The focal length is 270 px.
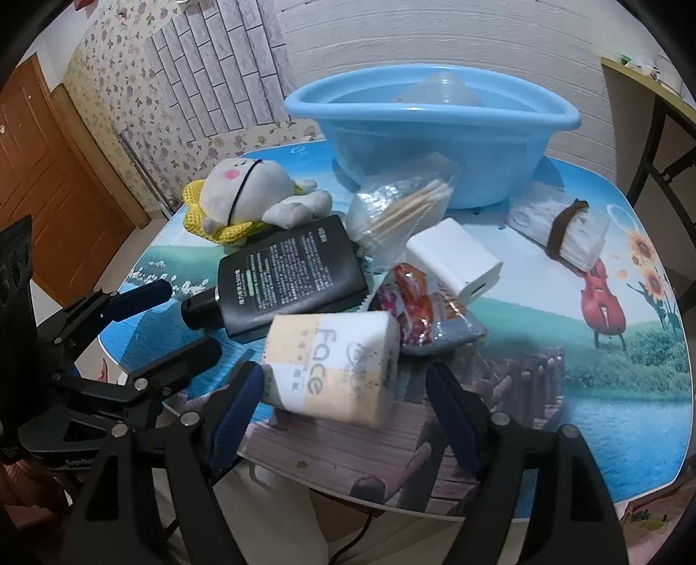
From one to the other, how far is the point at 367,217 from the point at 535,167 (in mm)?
154

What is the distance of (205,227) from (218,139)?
102.6cm

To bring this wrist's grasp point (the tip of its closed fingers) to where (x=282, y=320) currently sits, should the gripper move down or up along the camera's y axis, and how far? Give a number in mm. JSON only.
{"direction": "up", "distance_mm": 24}

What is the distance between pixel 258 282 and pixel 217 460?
108 mm

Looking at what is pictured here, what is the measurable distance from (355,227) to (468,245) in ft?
0.219

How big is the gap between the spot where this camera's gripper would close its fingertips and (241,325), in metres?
0.065

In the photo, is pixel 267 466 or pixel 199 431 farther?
pixel 267 466

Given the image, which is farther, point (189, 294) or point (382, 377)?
point (189, 294)

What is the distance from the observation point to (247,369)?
99 millimetres

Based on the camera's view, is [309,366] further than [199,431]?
Yes

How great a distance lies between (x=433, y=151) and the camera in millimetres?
130

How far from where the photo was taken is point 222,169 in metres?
0.182

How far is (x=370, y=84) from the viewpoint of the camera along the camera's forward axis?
0.248 m

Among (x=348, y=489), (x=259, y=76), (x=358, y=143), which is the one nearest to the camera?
(x=348, y=489)

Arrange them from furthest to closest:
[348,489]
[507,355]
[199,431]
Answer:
[507,355] > [348,489] > [199,431]

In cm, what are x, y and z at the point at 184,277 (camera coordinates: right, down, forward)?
(-14.9, -1.4, 21.4)

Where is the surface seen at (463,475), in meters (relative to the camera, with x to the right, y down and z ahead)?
(0.054, 0.084, 0.092)

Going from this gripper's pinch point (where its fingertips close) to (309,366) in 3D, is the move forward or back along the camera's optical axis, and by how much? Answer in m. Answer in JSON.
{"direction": "back", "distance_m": 0.023}

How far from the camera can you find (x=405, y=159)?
5.65 inches

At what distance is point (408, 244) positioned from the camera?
0.147 meters

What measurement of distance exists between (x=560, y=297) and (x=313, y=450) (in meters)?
0.172

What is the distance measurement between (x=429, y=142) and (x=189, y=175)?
4.633 feet

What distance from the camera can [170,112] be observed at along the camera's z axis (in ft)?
2.564

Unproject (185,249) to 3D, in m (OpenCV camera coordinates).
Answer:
(-0.168, -0.046, 0.243)

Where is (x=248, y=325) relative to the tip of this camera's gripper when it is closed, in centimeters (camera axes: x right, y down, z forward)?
(-5.6, -1.8, 1.5)

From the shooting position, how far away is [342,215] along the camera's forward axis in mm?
214

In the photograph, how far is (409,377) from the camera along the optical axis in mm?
127
